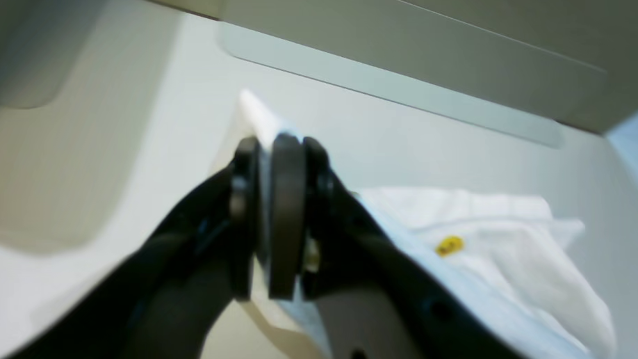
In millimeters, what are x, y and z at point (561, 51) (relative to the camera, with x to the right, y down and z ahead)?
(315, -167, 527)

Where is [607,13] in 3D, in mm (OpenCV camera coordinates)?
(342, -198, 482)

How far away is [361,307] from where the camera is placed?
0.256 ft

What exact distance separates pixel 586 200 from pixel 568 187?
0.101 feet

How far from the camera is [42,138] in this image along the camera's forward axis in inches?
12.73

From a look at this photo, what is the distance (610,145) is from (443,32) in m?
0.395

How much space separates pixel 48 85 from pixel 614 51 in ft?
2.226

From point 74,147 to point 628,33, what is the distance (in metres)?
0.650

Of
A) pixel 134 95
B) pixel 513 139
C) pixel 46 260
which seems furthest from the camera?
pixel 513 139

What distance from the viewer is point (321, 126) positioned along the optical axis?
46.5 cm

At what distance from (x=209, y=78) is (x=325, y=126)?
0.493 ft

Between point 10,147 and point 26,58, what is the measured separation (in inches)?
4.42

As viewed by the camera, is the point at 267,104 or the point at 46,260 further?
the point at 267,104

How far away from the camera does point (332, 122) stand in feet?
1.560

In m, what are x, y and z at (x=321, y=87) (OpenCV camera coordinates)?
(0.002, -0.121, 0.502)

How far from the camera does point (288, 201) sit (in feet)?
0.306

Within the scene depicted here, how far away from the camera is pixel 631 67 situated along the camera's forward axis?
54.6 centimetres

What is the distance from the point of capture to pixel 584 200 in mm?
569

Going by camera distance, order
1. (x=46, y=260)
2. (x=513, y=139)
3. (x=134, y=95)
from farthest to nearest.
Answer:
1. (x=513, y=139)
2. (x=134, y=95)
3. (x=46, y=260)

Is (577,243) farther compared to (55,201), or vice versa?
(577,243)

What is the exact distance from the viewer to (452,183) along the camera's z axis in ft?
1.615
